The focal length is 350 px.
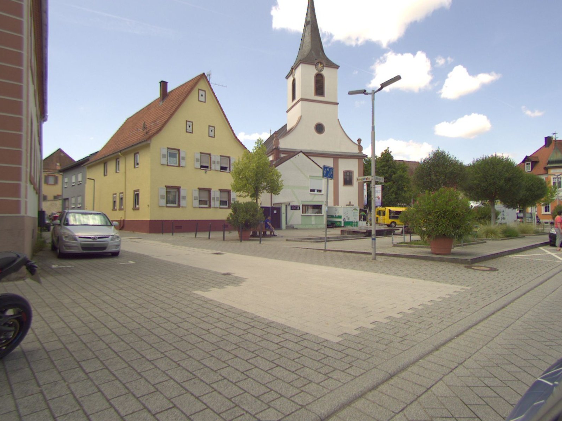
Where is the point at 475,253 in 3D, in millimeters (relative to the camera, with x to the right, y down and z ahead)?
(6041, 1272, 11076)

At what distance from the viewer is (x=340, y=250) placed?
520 inches

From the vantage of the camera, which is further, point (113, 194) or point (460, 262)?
point (113, 194)

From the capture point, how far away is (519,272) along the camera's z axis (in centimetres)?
873

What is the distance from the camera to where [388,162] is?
2330 inches

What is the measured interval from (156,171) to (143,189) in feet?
5.83

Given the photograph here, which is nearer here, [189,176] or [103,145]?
[189,176]

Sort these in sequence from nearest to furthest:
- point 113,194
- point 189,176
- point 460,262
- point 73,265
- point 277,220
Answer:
point 73,265, point 460,262, point 189,176, point 113,194, point 277,220

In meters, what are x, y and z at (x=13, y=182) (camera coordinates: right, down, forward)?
(-5.40, -0.54, 6.85)

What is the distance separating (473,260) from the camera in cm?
1008

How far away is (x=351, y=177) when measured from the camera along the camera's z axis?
59.7 metres

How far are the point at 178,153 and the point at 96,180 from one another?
13.0 meters

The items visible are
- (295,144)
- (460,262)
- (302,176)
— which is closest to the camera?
(460,262)

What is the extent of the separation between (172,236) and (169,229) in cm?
525

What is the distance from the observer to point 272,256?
38.5 feet

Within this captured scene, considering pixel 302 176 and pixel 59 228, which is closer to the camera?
pixel 59 228

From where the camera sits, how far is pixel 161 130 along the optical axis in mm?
25922

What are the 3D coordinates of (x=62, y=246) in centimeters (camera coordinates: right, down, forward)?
(-642, 100, 1003)

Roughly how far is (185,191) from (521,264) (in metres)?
22.6

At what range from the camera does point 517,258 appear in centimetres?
1132

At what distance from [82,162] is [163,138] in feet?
67.1

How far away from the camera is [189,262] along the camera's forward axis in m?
9.91

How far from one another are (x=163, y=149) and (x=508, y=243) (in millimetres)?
22216
